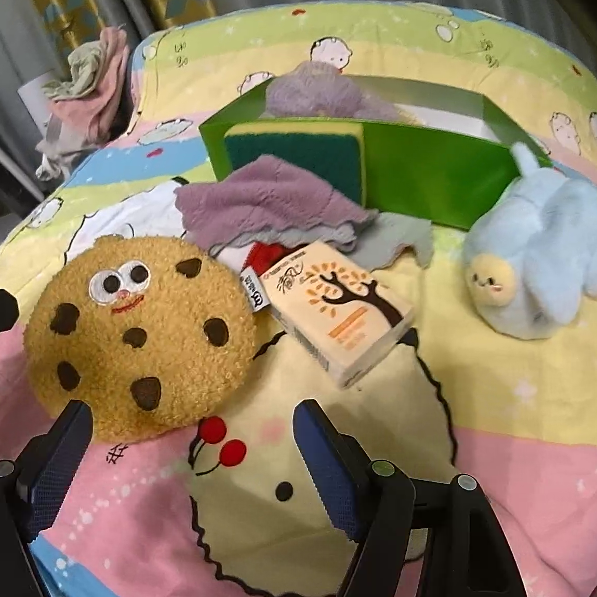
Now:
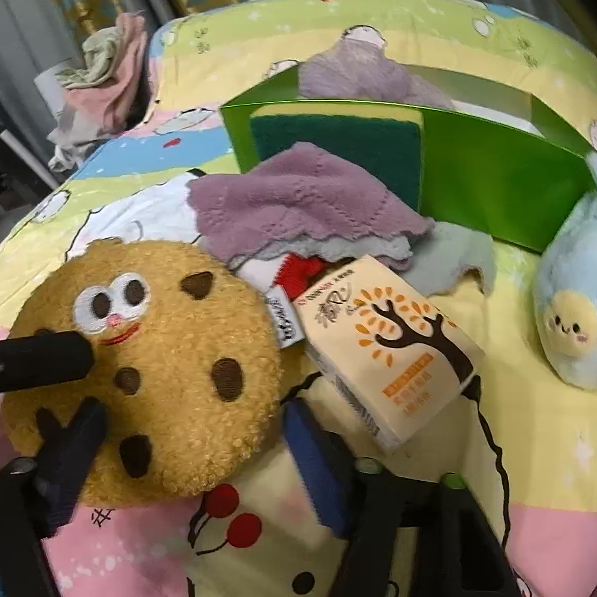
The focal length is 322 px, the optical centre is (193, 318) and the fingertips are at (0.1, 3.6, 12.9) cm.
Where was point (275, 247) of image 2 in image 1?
[244, 237]
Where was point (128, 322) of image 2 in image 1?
[135, 295]
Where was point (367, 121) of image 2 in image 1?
[314, 136]
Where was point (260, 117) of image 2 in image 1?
[231, 135]
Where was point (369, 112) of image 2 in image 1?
[317, 128]
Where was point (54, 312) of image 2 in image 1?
[73, 290]
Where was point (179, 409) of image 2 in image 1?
[182, 353]
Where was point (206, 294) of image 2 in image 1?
[195, 273]
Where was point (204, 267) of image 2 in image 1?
[193, 255]
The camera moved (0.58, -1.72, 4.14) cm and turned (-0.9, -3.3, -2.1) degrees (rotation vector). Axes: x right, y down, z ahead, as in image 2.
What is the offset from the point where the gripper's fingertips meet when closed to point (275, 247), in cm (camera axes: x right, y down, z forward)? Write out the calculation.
Same point in image 1: (244, 237)
Lens distortion: small
Corrected for the turn = (244, 237) rotated by (0.9, 3.3, 2.1) degrees = (267, 233)
Disparity in y = 233 - 247 = -14 px
Pixels from centre = 233 - 318 = -85 px
Depth = (focal length * move down - pixels from centre * move ahead) / disparity = (322 * (-1.72) - (-85) * 4.14) / (-14) = (-553.84 - (-351.9)) / (-14) = -201.94 / (-14) = 14.4 cm
Right of the camera ≈ 3.8 cm
Down from the camera ≈ -3.3 cm
Offset = (right, down, depth) - fingertips = (3.8, -3.3, 14.4) - (0.1, 3.6, 12.9) = (3.7, -6.9, 1.5) cm
Between the fingers? no
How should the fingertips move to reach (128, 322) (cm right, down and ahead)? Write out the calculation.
Same point in image 1: (135, 295)
Lens distortion: small
Corrected for the turn = (135, 295) rotated by (0.9, 3.3, 2.1) degrees = (155, 288)
Disparity in y = 288 - 322 = -34 px
Pixels from centre = 288 - 318 = -30 px
Depth = (focal length * move down - pixels from centre * move ahead) / disparity = (322 * (-1.72) - (-30) * 4.14) / (-34) = (-553.84 - (-124.2)) / (-34) = -429.64 / (-34) = 12.6 cm
Right of the camera = (x - centre x) * depth / focal length = (128 - 193) * 12.6 / 322 = -2.5 cm
Down from the camera = (y - centre y) * depth / focal length = (322 - 318) * 12.6 / 322 = 0.2 cm
Offset = (right, down, depth) - fingertips = (-2.5, 0.2, 12.6) - (0.1, 3.6, 12.9) = (-2.6, -3.4, -0.3) cm
Between the fingers? no
